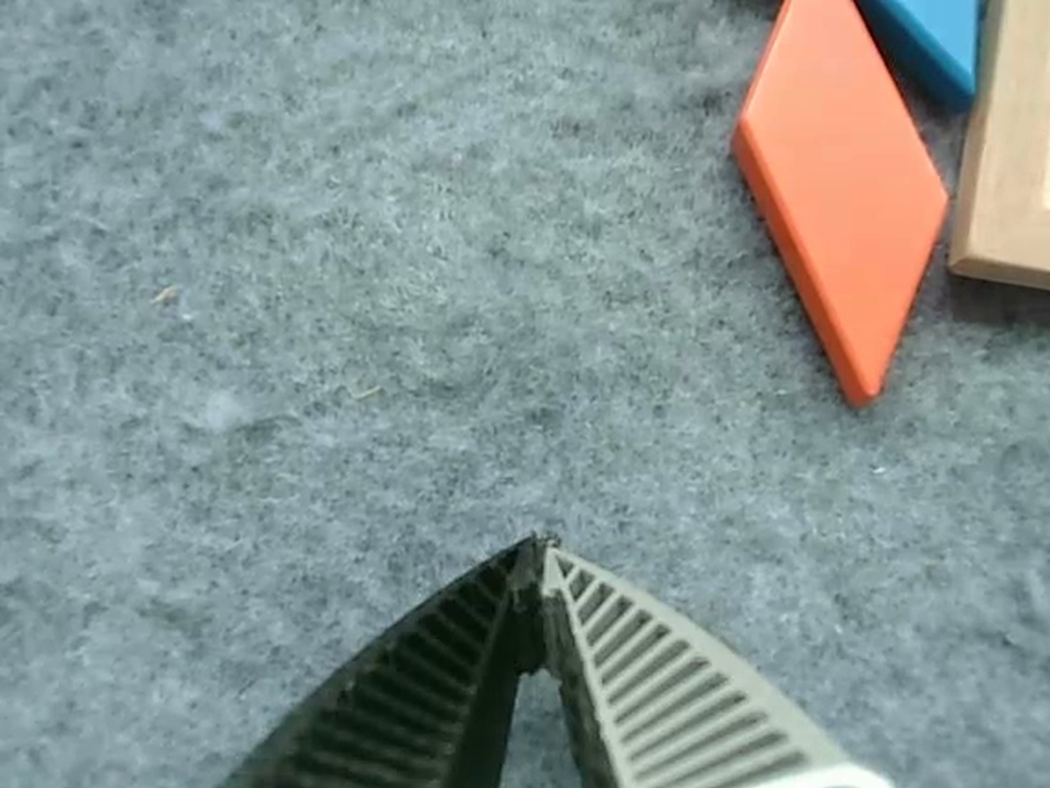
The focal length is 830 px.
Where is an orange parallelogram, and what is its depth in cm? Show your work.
Pixel: (843, 184)
Edge pixels: (768, 228), (928, 155)
Apparent span = √((928 − 768)² + (228 − 155)²) = 176 px
Real span ≈ 2.6 cm
Distance from the camera = focal length × real span ÷ apparent span = 830 × 2.6 ÷ 176 = 12.3 cm
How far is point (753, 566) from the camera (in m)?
0.131
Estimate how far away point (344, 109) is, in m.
0.143
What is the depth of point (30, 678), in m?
0.141
